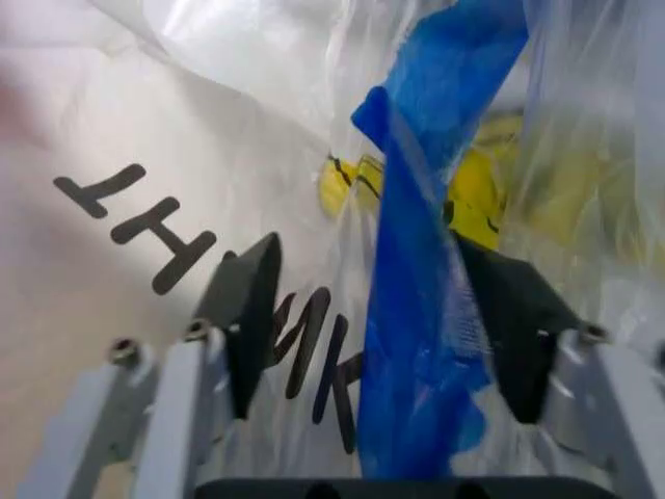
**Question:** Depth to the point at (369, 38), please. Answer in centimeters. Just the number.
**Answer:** 17.7

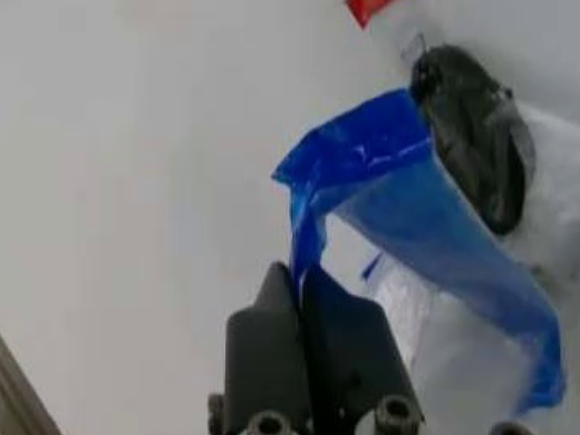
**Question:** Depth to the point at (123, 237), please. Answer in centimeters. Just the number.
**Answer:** 66.5

